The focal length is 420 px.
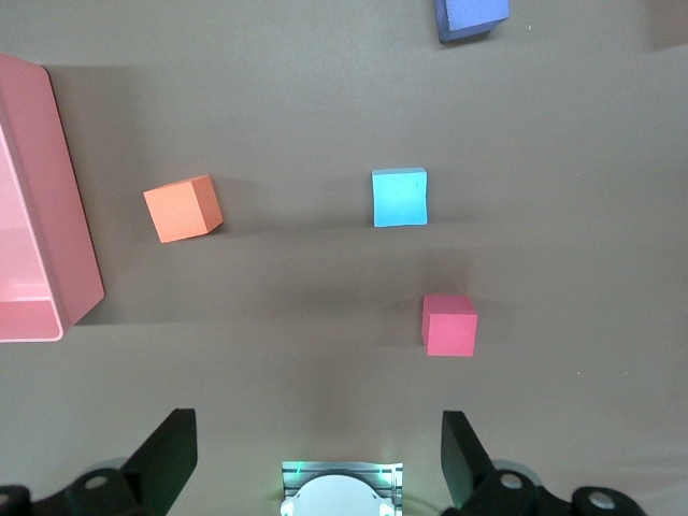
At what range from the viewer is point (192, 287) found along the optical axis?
57.5 centimetres

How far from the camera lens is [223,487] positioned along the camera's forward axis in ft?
2.29

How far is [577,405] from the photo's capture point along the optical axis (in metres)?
0.61

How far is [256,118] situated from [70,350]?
0.45m

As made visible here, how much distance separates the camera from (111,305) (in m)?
0.59

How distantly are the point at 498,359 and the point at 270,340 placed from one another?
328mm

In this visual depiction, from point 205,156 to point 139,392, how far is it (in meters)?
0.38

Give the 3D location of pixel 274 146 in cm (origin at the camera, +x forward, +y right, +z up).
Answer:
(50.9, -8.9, 14.2)

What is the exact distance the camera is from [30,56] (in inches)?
19.10

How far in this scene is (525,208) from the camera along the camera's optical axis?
0.52 m

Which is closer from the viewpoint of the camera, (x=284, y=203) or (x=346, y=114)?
(x=346, y=114)

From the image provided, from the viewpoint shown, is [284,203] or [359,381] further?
[359,381]

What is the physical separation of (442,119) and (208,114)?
0.919 feet

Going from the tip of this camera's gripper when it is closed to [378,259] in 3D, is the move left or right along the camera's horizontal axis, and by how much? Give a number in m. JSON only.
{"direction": "right", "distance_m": 0.052}

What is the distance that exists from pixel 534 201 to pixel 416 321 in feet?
0.72

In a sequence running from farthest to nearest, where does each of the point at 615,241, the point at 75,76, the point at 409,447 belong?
the point at 409,447
the point at 615,241
the point at 75,76

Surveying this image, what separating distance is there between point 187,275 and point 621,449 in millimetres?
702

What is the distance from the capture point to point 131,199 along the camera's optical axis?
0.54 m

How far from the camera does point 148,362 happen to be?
620 millimetres

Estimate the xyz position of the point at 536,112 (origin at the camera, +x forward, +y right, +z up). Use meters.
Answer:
(0.483, 0.221, 0.176)

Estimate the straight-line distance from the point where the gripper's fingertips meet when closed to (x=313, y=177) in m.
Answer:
0.39

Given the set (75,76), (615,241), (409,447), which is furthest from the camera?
(409,447)

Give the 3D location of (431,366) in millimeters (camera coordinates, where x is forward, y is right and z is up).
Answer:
(602, 122, -150)

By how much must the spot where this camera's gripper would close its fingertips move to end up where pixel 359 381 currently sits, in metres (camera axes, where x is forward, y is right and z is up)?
(0.451, 0.028, -0.113)

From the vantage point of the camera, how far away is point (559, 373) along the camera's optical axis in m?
0.60

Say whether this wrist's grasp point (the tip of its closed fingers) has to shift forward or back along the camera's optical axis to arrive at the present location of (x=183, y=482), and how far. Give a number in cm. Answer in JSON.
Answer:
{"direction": "back", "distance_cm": 2.8}

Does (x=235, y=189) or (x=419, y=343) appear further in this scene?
(x=419, y=343)
